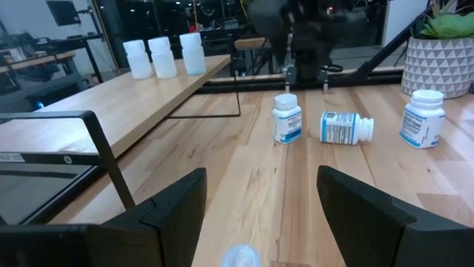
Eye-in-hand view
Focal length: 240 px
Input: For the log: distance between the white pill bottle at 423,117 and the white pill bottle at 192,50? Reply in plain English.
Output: In the real scene, the white pill bottle at 423,117 and the white pill bottle at 192,50 are separated by 36.7 cm, point to point.
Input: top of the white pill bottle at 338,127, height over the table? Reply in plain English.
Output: The top of the white pill bottle at 338,127 is 4.8 cm above the table.
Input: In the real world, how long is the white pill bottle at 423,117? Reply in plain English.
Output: Lengthwise, the white pill bottle at 423,117 comes in at around 9.1 cm.
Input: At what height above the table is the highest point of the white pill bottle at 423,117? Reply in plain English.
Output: Measured up from the table, the highest point of the white pill bottle at 423,117 is at 8.2 cm.
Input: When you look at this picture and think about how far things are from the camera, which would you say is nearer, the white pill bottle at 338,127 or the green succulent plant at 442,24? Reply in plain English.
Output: In the depth comparison of the white pill bottle at 338,127 and the green succulent plant at 442,24, the closer one is the white pill bottle.
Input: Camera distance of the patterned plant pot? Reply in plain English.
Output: The range from the camera to the patterned plant pot is 49.4 cm.
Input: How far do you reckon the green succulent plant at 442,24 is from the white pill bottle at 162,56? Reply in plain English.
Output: A string stretched from the green succulent plant at 442,24 to the white pill bottle at 162,56 would measure 56.2 cm.
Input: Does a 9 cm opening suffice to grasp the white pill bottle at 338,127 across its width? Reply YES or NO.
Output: YES
